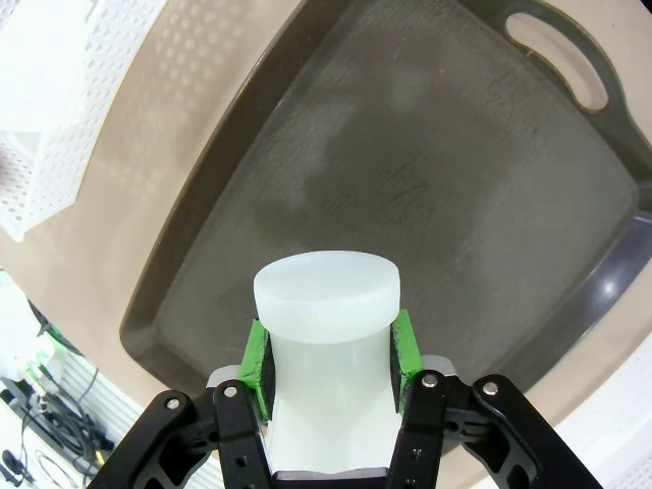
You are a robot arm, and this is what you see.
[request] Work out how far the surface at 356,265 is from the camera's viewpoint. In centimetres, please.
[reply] 14 cm
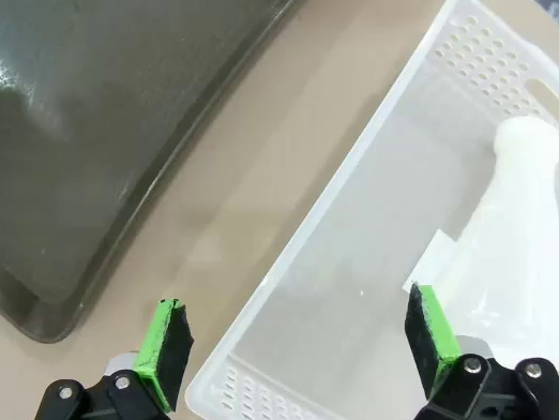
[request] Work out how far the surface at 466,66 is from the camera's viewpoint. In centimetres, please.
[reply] 25 cm
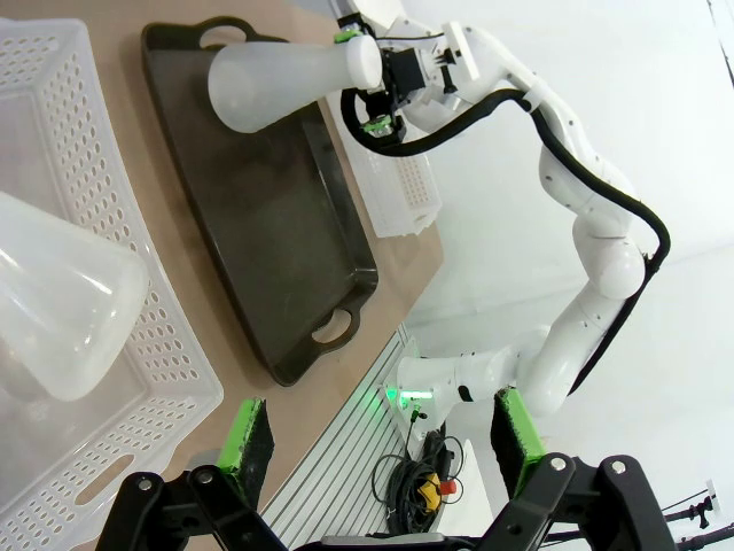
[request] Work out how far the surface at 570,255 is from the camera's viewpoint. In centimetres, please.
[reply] 158 cm
